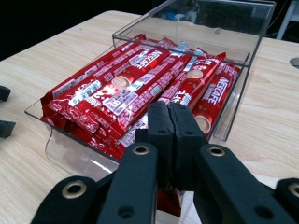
Looking at this photo, what's the depth of the sachets at [139, 88]?
Answer: 162 mm
Depth reading at pixel [197, 127]?
Answer: 84 mm
What's the depth of pixel [77, 29] in this frame?
Answer: 543 mm
What's the camera's distance to pixel [28, 63]?
Answer: 427 mm
Out of pixel [291, 120] and pixel [56, 45], which is closer in?
Answer: pixel [291, 120]
Roughly how far is the sachets at [139, 88] from pixel [291, 120] in the actual scene?
Answer: 233 mm
depth of pixel [137, 32]
Answer: 255 mm
